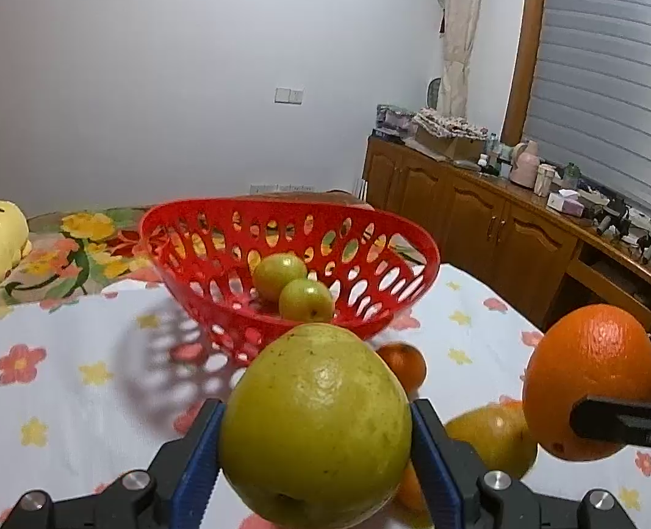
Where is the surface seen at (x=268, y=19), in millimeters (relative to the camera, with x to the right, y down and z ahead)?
(-306, -1374, 1743)

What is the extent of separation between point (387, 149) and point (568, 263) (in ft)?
4.325

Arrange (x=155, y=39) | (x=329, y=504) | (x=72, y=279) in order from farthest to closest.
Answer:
(x=155, y=39) → (x=72, y=279) → (x=329, y=504)

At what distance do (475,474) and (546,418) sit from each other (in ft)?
0.320

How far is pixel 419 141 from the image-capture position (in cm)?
196.0

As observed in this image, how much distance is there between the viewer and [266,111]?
2.024 m

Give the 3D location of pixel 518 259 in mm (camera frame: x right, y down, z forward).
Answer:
(816, -39, 1446)

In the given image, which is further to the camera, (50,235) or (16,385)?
(50,235)

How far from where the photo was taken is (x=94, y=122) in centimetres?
160.1

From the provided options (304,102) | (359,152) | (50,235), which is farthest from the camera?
(359,152)

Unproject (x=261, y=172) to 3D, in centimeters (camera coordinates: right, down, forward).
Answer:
(-38.0, -55.5, 219.2)

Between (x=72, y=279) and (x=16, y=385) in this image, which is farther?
(x=72, y=279)

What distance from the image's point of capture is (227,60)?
1777mm

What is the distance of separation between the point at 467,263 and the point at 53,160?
220.9 cm

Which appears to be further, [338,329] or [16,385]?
[16,385]

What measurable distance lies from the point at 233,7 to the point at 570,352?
215.3cm

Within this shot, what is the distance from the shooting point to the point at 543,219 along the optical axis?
4.338 feet

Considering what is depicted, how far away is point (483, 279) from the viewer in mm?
1637

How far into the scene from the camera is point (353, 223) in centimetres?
40.2

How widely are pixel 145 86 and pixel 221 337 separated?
191.6cm

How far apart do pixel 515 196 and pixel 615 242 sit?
475 mm

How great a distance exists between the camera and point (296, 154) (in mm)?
2232

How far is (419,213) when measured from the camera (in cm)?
201.4
